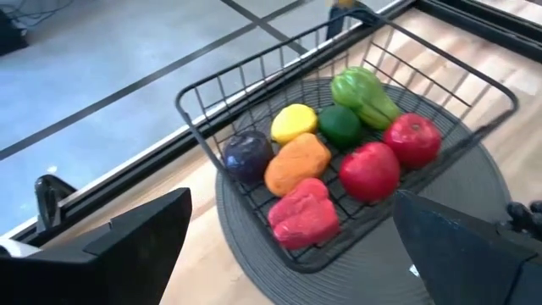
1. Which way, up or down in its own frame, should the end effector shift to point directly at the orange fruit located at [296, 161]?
down
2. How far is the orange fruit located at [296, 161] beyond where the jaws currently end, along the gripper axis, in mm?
198 mm
